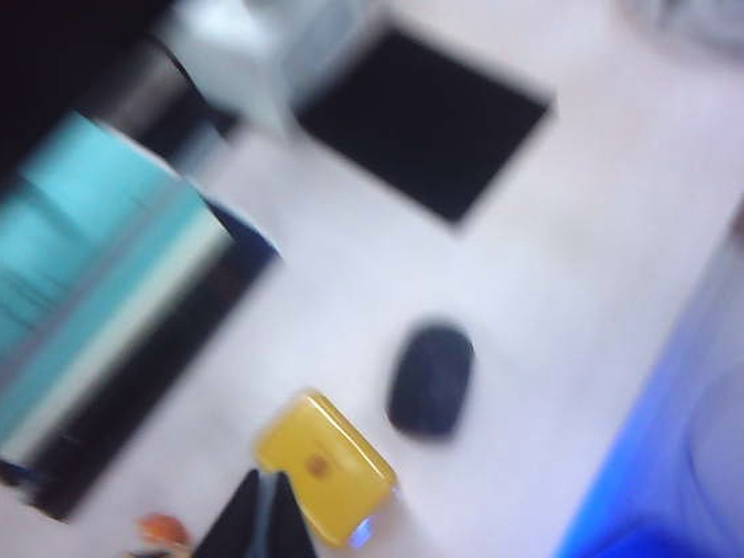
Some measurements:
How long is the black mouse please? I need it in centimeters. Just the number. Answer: 9.9
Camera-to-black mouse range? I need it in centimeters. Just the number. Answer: 50.1
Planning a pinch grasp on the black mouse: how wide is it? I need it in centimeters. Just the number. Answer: 6.2
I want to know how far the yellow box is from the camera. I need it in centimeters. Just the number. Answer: 37.2
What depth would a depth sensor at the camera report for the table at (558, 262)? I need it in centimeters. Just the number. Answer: 54.5
